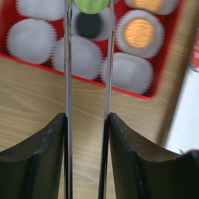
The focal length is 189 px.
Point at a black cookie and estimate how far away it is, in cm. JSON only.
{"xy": [88, 25], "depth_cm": 30.8}
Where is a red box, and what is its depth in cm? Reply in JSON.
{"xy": [3, 26], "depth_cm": 27.6}
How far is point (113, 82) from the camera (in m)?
0.318
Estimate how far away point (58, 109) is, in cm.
32.7
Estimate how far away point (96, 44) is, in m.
0.304
